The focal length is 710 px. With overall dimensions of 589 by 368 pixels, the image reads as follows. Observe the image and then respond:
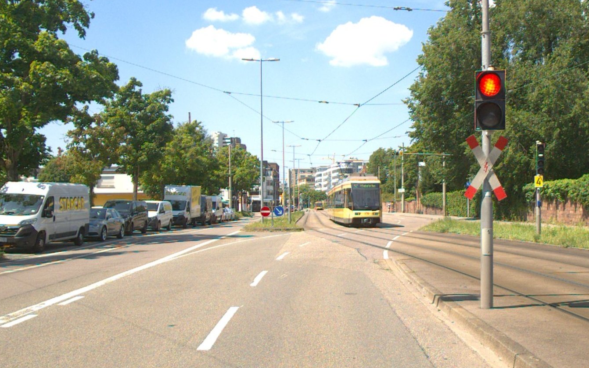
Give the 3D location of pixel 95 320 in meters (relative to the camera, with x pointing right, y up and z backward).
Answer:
(-2.59, -1.70, -9.40)

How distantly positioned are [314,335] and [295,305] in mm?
2474

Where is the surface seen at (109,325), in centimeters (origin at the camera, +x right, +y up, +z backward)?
(-233, -171, -909)

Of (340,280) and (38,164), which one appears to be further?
(38,164)

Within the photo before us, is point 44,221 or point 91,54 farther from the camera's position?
point 91,54

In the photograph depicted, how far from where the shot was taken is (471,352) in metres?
7.09

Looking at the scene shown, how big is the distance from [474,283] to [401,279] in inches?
78.6

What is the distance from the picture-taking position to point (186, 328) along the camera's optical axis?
344 inches

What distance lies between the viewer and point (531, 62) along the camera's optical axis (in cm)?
4588

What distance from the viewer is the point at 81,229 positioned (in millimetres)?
30597

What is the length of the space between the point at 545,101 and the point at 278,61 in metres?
18.1

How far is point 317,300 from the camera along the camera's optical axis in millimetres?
11057

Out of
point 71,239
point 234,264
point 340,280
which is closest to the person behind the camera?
point 340,280

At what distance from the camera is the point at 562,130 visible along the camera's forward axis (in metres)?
45.4

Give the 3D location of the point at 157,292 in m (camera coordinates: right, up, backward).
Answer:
(-2.39, -1.81, -12.55)

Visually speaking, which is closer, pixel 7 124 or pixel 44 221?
pixel 44 221

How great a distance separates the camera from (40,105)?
29313 mm

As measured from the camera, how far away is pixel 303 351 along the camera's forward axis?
7.31 metres

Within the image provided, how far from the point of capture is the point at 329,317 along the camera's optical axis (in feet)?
30.8

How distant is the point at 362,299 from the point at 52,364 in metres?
5.50

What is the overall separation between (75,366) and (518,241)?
21317 mm

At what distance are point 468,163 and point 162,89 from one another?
23932 millimetres

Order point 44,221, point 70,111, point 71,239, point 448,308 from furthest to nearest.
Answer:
point 70,111, point 71,239, point 44,221, point 448,308
